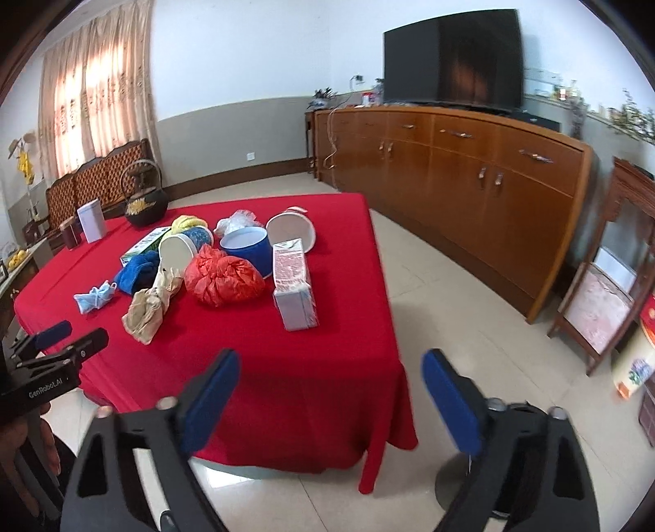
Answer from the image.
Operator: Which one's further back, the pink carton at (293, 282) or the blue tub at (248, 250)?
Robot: blue tub
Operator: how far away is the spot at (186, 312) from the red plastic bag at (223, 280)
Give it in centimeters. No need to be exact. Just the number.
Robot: 7
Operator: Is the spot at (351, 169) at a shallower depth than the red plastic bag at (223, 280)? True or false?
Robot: False
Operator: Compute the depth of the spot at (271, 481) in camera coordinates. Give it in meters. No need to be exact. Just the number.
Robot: 0.45
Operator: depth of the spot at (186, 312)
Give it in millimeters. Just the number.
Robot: 283
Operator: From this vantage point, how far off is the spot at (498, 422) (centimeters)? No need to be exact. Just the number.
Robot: 6
